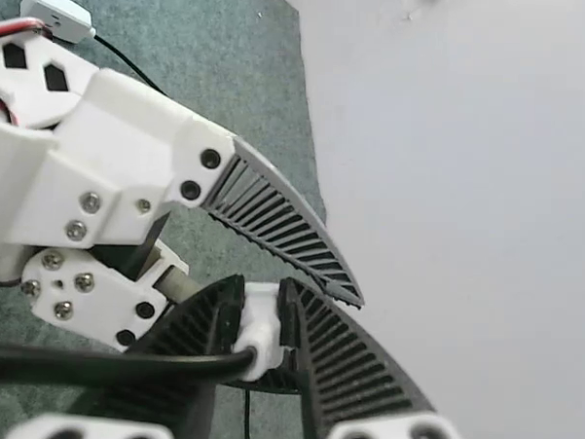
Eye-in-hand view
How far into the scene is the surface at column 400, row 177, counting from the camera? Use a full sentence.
From the lens, the surface at column 400, row 177 is about 568 mm away.
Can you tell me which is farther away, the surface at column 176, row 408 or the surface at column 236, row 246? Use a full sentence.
Of the surface at column 176, row 408 and the surface at column 236, row 246, the more distant from the viewpoint is the surface at column 236, row 246.
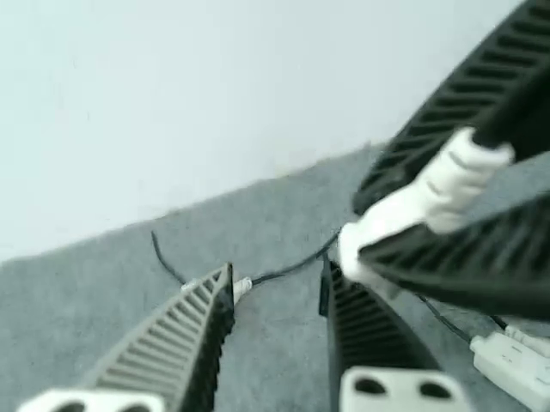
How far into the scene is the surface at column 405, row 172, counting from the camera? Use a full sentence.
From the lens, the surface at column 405, row 172 is about 92 mm away.
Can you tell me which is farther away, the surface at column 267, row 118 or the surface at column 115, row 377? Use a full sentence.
Of the surface at column 267, row 118 and the surface at column 115, row 377, the more distant from the viewpoint is the surface at column 267, row 118.
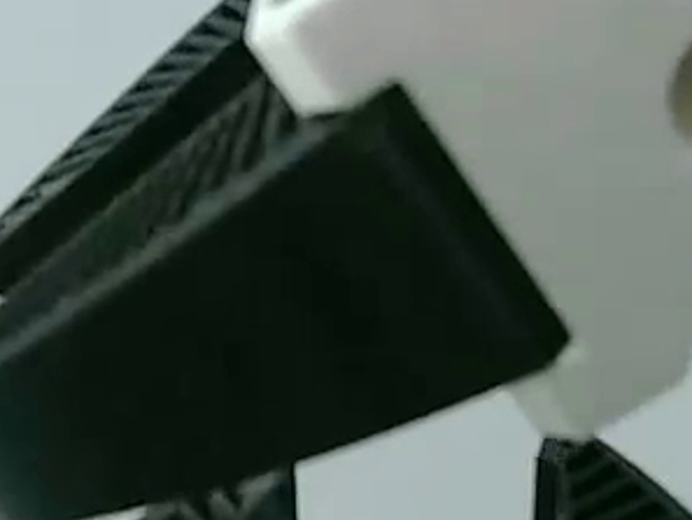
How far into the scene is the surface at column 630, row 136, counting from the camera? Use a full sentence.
From the lens, the surface at column 630, row 136 is about 75 mm away.
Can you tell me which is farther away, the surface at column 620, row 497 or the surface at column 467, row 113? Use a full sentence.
Of the surface at column 620, row 497 and the surface at column 467, row 113, the more distant from the viewpoint is the surface at column 620, row 497.
